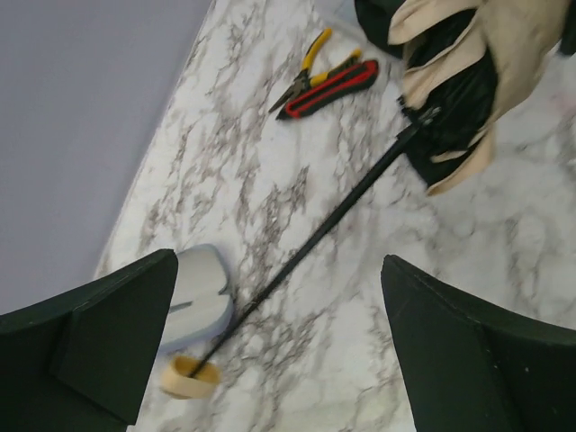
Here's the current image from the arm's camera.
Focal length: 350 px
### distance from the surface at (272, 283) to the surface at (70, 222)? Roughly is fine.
The straight-line distance between the surface at (272, 283) and the surface at (70, 222) is 36 cm.

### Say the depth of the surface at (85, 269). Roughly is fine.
The estimated depth of the surface at (85, 269) from the camera is 62 cm.

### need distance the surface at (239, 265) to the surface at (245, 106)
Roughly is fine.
The surface at (239, 265) and the surface at (245, 106) sit about 27 cm from each other.

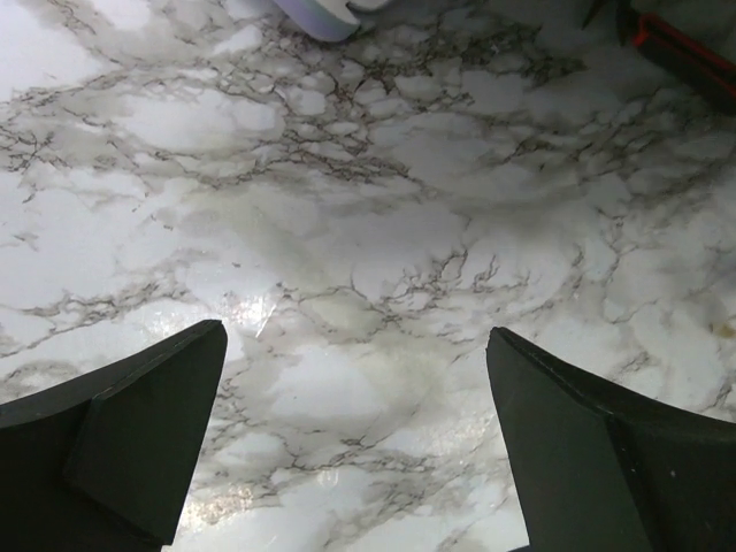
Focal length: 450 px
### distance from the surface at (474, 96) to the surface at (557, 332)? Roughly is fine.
The straight-line distance between the surface at (474, 96) and the surface at (557, 332) is 21 cm.

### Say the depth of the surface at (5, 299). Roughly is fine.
The estimated depth of the surface at (5, 299) from the camera is 29 cm.

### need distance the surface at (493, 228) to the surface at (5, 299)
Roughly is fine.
The surface at (493, 228) and the surface at (5, 299) sit about 35 cm from each other.

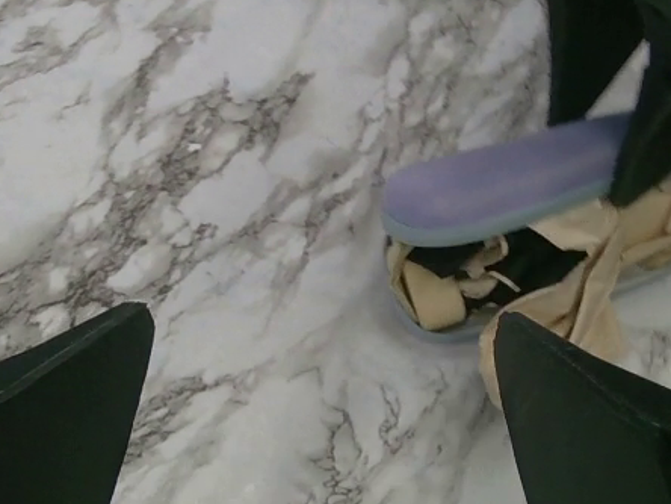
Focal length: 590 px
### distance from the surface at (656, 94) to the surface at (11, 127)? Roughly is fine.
The straight-line distance between the surface at (656, 94) and the surface at (11, 127) is 37 cm.

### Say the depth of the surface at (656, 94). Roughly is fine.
The estimated depth of the surface at (656, 94) from the camera is 22 cm.

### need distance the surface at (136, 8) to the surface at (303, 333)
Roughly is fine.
The surface at (136, 8) and the surface at (303, 333) sit about 26 cm from each other.

